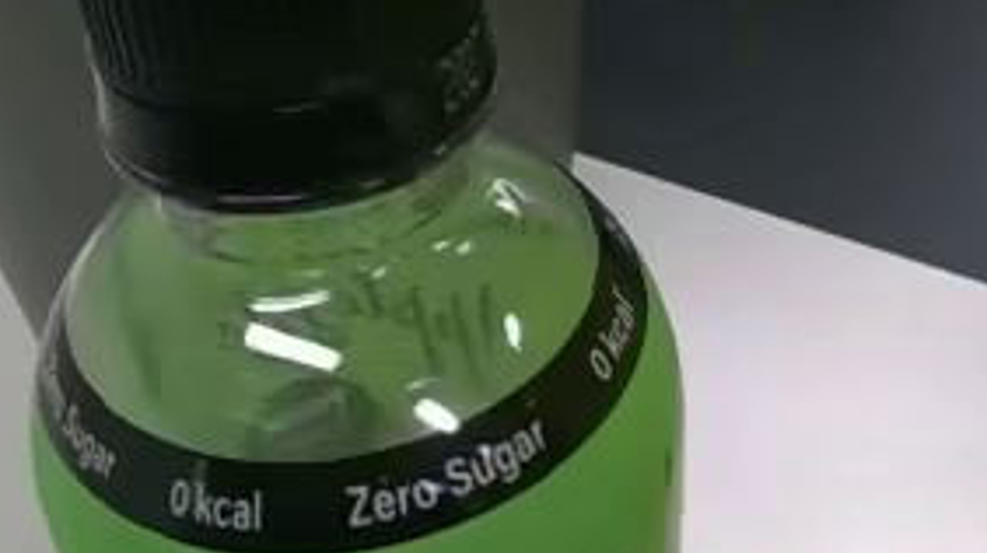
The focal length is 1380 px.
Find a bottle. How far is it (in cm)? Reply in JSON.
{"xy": [358, 474], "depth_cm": 10.7}
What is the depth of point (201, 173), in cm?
10.1
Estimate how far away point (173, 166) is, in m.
0.10
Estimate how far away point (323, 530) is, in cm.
10.7
